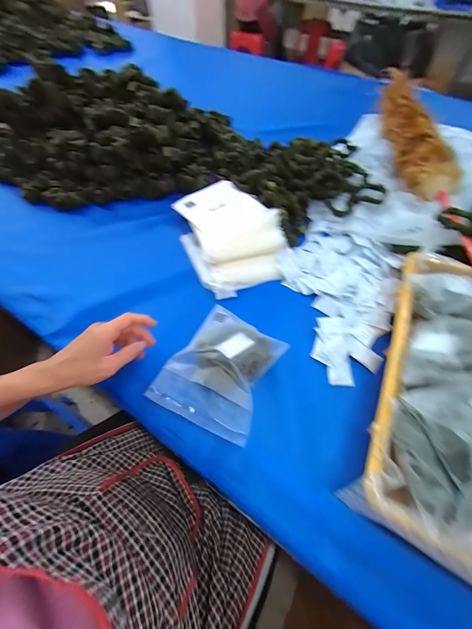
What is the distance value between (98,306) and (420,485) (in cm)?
48.9

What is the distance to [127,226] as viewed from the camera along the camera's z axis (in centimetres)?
51.9

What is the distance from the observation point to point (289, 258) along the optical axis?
45.8 cm

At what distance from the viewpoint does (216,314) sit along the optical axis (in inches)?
14.74

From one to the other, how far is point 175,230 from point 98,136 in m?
0.269

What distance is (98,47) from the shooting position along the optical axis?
3.862ft

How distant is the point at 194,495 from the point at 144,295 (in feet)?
1.187

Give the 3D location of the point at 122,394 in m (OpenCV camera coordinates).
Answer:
(-0.158, 0.111, 0.337)

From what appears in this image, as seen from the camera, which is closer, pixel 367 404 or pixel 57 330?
pixel 367 404

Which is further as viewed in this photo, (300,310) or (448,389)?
(300,310)

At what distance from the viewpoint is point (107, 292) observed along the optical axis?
433mm

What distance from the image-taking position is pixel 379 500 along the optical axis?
244mm

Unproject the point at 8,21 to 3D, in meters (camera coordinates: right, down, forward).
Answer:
(-0.977, -1.256, 1.038)

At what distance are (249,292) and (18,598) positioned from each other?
1.321 ft

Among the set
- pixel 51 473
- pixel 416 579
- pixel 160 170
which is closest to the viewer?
pixel 416 579

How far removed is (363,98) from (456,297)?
1.117 metres

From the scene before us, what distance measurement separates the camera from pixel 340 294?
0.419 m

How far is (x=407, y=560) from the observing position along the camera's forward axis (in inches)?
9.92

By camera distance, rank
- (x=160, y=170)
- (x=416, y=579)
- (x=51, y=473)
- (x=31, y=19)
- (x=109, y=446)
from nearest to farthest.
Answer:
(x=416, y=579), (x=51, y=473), (x=109, y=446), (x=160, y=170), (x=31, y=19)

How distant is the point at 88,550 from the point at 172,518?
153 mm

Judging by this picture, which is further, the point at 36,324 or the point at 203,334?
the point at 36,324

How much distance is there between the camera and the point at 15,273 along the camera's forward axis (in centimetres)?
45.1

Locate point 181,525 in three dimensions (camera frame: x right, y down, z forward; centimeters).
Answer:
(-8.1, 31.1, 35.7)
